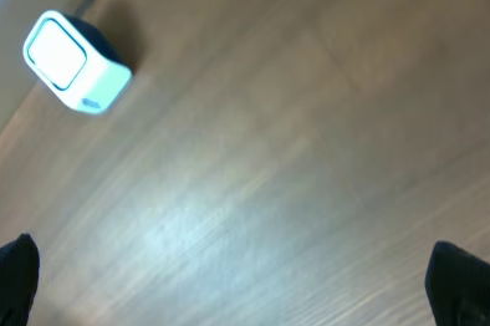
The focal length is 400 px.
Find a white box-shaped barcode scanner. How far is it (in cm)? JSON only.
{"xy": [71, 57], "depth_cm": 52.7}
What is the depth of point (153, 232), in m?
0.523
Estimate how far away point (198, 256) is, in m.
0.484
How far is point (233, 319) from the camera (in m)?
0.454
